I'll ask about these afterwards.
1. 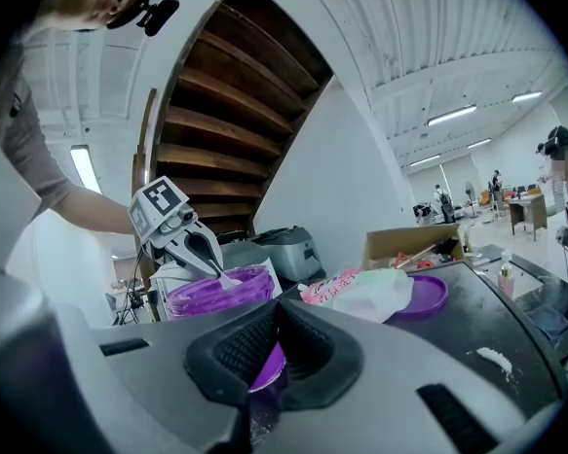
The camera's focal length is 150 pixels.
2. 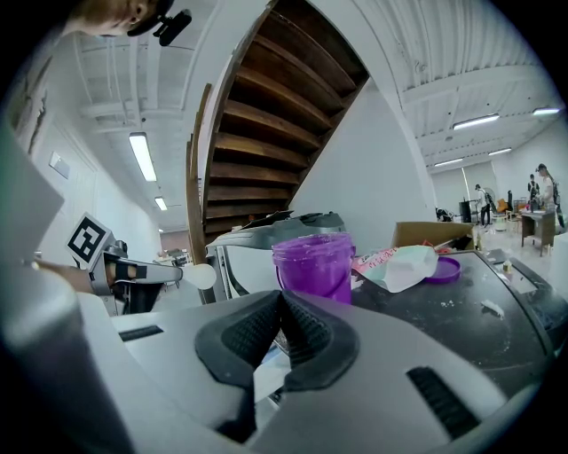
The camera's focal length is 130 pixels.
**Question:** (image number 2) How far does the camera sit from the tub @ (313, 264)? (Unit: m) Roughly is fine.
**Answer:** about 0.2 m

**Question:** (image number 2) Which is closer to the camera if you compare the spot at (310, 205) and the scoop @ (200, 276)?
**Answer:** the scoop @ (200, 276)

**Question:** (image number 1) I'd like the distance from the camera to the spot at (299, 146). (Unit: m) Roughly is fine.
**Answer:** about 1.5 m

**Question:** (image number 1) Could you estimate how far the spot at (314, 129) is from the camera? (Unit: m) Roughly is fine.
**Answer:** about 1.3 m

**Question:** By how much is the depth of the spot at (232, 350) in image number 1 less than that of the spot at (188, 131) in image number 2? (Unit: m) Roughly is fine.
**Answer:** 1.1 m

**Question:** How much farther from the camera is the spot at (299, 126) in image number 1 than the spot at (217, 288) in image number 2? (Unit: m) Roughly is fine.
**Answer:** 0.6 m

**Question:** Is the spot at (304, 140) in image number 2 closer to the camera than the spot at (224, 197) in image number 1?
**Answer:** yes

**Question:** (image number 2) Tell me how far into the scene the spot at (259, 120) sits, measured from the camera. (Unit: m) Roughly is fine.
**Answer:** about 0.9 m

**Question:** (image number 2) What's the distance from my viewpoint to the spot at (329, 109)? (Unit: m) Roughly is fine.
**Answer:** about 1.2 m

